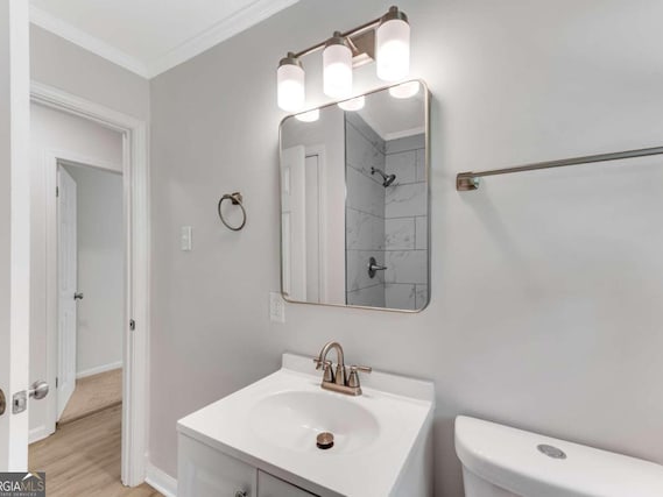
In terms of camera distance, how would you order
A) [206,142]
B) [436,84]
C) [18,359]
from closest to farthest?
[18,359] → [436,84] → [206,142]

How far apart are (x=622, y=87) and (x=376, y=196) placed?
0.71 m

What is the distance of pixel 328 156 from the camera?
4.06 ft

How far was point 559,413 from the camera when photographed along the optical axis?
0.84 meters

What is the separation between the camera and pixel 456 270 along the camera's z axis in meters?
0.98

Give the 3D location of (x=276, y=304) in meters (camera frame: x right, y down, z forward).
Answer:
(-0.23, 0.24, 1.36)

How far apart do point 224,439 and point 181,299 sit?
41.0 inches

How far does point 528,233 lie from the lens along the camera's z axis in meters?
0.88

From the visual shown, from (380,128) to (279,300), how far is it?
789mm

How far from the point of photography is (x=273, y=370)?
137cm

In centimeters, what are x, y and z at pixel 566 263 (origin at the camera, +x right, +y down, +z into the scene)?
(63, 4, 83)

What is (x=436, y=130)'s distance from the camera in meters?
1.01

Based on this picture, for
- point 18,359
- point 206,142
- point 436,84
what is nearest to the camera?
point 18,359

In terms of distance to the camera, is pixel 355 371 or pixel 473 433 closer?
pixel 473 433

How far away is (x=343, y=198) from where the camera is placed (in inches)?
47.0

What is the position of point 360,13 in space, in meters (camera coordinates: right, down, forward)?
(0.11, -0.85, 1.15)

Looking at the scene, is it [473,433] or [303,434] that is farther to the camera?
[303,434]

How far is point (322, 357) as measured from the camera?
1.09 meters

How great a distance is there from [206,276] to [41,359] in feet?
5.70

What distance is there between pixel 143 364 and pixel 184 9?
5.95ft

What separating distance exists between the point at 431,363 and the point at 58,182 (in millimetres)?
2952

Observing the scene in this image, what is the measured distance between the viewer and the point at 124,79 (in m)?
1.78

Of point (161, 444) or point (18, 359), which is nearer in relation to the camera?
point (18, 359)
